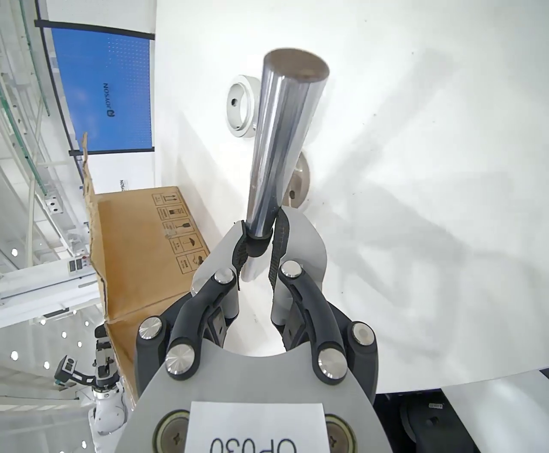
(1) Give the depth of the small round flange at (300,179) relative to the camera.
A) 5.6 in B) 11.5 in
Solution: A)
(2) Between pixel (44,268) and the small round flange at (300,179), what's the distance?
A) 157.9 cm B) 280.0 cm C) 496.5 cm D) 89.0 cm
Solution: C)
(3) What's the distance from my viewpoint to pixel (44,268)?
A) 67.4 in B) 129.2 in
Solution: B)
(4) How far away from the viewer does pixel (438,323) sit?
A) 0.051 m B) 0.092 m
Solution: B)
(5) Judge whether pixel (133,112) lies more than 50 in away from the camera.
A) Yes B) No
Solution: A)
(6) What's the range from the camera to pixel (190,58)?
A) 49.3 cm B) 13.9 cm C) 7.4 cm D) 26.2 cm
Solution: D)
